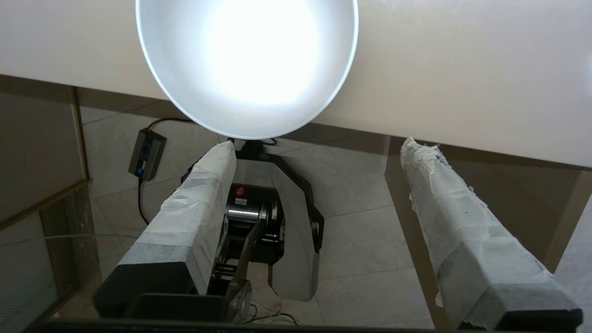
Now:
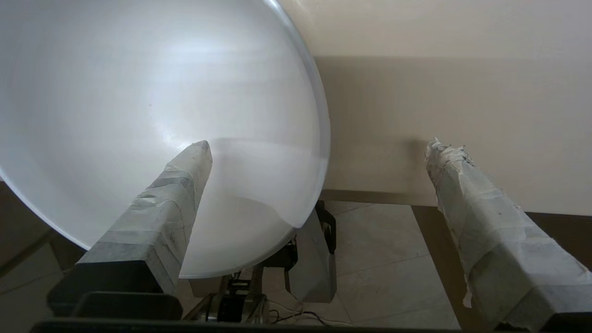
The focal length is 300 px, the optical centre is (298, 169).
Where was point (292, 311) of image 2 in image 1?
[270, 312]
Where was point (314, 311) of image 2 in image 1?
[291, 313]
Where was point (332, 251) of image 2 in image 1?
[317, 251]
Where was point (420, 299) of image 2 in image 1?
[395, 312]
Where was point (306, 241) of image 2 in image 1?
[294, 234]
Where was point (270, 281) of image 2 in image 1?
[252, 278]
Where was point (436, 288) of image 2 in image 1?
[412, 303]
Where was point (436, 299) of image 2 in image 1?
[411, 314]
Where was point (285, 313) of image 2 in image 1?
[263, 312]
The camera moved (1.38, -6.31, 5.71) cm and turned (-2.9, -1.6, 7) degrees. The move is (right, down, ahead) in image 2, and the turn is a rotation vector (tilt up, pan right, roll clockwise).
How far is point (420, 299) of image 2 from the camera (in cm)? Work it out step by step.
Same point in image 1: (395, 312)
Lens distortion: small
Without the rotation = (395, 312) rotated by (2.9, 1.6, -7) degrees = (418, 282)
Shift in y = 282 - 299 = -17 px
Pixels from centre = 282 - 169 = 113 px
Depth = (focal length * move down - pixels from centre * move ahead) / shift = (300 * (-6.31) - 113 * 5.71) / (-17) = (-1893 - 645.23) / (-17) = -2538.23 / (-17) = 149.3 cm
